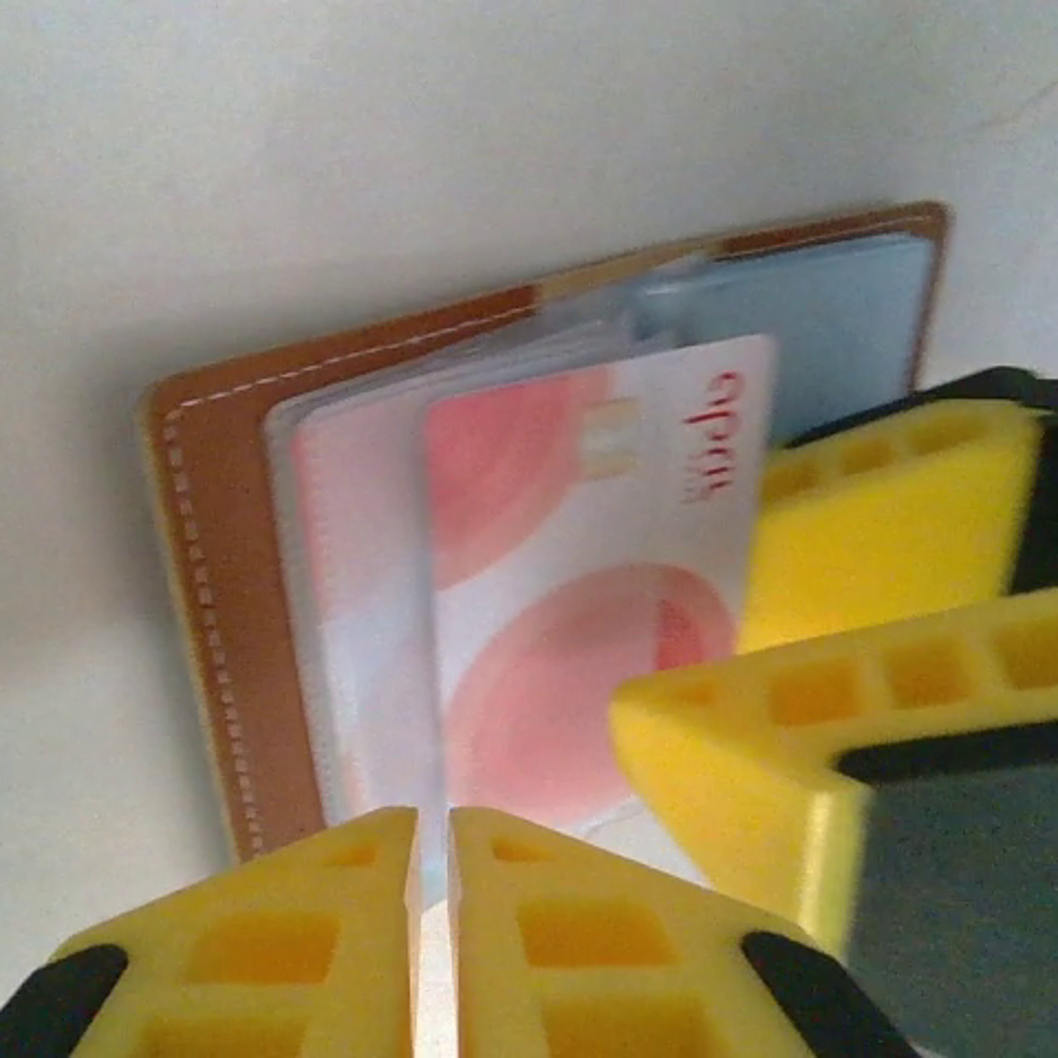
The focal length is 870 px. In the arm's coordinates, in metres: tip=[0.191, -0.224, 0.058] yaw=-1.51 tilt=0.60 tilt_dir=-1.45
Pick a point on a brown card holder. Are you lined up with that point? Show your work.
Brown card holder: pixel (201, 417)
Where the gripper would land, going straight down: (285, 692)
Offset right in the picture: about -0.007 m
Offset up in the picture: about 0.042 m
Picture right, in the arm's axes = (cos(yaw), sin(yaw)) = (cos(-1.51), sin(-1.51)) = (0.061, -0.998)
Picture up, in the arm's axes = (-sin(yaw), cos(yaw)) = (0.998, 0.061)
Move = offset right * picture right + offset up * picture up = -0.007 * (0.061, -0.998) + 0.042 * (0.998, 0.061) = (0.041, 0.010) m
Goal = tip + move = (0.191, -0.224) + (0.041, 0.010) = (0.232, -0.214) m
Distance to move = sqrt(0.041^2 + 0.010^2) = 0.042 m
Lined up (within 0.02 m)? 0.042 >= 0.02, so no
